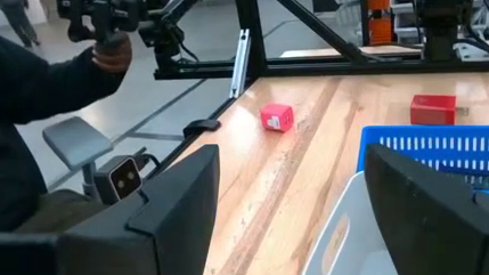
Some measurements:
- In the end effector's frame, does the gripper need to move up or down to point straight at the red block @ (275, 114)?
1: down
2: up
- 1
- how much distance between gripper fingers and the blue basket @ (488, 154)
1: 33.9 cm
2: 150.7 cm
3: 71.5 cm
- 1
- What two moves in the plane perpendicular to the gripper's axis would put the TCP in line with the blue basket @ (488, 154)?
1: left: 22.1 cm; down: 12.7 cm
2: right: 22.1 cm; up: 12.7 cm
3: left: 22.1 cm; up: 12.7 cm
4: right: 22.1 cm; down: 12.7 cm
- 4
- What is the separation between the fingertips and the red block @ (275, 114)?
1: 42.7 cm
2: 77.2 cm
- 1
